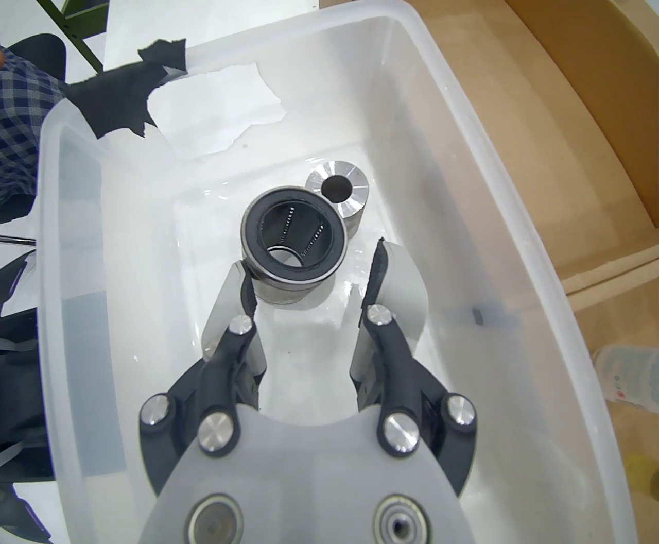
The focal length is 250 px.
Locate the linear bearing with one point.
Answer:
(293, 242)

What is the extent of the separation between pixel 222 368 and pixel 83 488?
0.093 meters

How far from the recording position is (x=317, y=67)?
0.135 m

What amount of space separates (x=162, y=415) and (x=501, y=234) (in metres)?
0.128

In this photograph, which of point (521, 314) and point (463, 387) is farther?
point (463, 387)

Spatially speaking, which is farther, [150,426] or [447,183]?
[447,183]

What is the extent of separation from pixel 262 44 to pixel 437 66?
8.4cm

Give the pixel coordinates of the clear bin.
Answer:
(453, 154)

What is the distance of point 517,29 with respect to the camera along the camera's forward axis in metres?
0.219

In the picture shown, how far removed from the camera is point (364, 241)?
18.8 centimetres

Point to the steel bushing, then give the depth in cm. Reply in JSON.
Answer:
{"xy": [340, 196], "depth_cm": 15.5}

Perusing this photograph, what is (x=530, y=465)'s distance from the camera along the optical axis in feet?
0.333

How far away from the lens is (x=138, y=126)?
13.7 centimetres

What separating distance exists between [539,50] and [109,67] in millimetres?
450

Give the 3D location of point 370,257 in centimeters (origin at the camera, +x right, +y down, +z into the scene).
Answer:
(3.9, -0.2, 18.5)

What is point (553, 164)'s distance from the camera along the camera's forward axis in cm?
18.7

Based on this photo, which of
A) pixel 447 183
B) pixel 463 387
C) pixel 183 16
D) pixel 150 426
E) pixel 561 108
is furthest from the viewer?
pixel 183 16

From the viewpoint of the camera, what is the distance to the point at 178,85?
0.124 meters

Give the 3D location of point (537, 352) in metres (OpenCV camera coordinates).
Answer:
(0.084, 0.035, 0.087)

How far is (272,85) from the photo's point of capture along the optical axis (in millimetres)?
138
